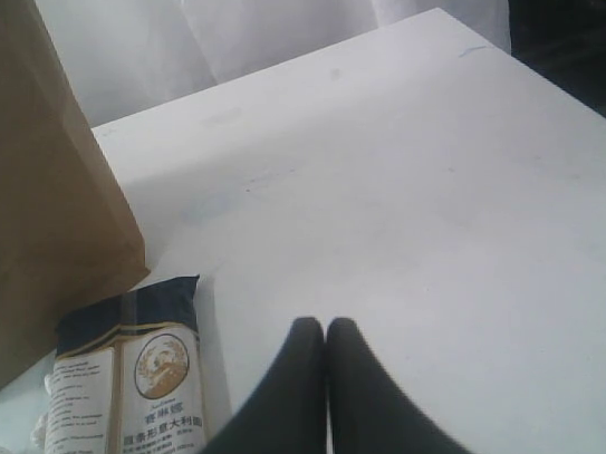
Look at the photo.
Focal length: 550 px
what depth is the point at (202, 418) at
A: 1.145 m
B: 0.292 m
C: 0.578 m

B

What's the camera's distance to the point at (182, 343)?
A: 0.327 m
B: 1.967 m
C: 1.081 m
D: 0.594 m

A

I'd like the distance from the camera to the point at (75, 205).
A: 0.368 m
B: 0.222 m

A

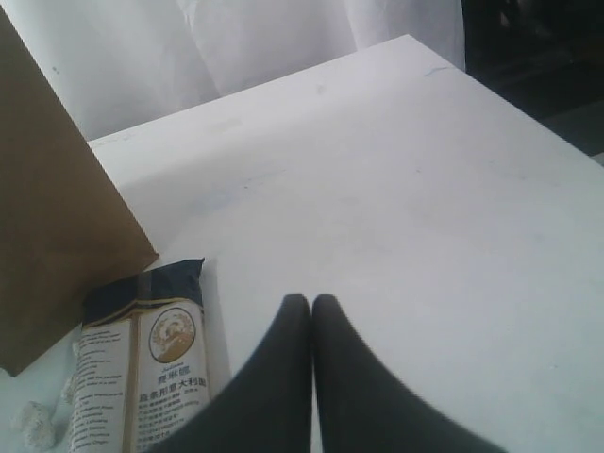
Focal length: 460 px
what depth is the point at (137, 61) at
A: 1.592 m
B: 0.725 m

B

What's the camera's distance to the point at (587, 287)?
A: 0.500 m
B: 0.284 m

B

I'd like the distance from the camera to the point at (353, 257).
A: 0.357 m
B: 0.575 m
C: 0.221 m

A

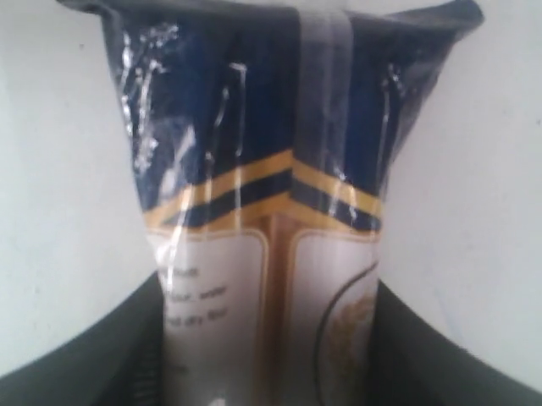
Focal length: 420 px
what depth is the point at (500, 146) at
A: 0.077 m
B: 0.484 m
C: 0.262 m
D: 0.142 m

D

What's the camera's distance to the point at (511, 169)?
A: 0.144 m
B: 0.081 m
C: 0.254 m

A

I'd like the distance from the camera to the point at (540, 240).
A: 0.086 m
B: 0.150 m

B

